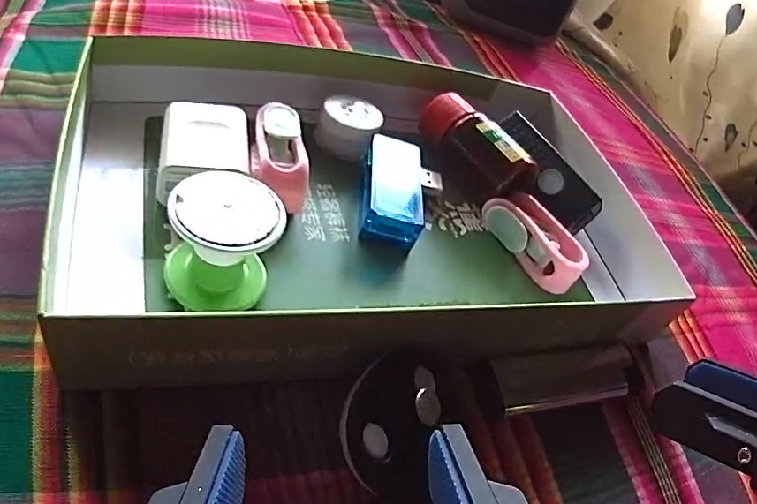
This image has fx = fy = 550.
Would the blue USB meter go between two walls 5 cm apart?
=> yep
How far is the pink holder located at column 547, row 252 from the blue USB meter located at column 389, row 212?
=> 7.0 cm
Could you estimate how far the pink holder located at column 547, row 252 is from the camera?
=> 21.1 cm
